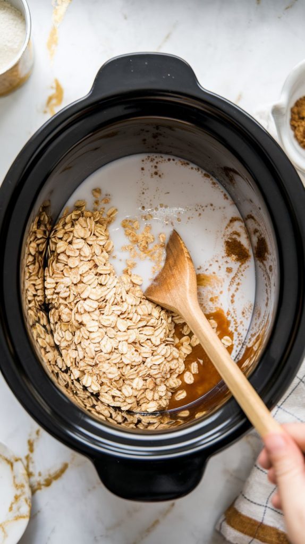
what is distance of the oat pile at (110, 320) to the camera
70.3 cm

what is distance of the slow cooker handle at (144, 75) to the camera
62.8 cm

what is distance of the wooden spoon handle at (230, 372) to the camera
61.2 cm

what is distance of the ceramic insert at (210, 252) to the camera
73.2 cm

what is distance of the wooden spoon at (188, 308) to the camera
67.8 cm

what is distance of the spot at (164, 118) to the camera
66.1 cm

